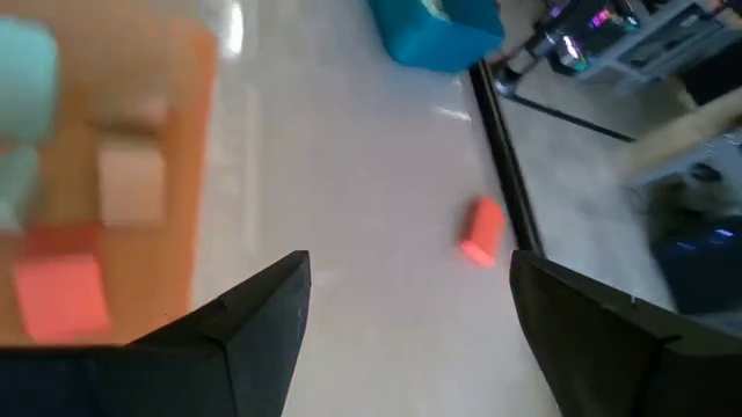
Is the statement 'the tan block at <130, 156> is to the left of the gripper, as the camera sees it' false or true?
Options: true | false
true
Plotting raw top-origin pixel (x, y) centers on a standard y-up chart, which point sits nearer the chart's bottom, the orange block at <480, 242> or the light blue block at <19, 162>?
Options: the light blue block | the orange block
the light blue block
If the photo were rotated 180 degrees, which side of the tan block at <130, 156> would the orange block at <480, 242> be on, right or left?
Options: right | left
left
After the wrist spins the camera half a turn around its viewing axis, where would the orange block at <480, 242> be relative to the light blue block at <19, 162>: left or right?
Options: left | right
left
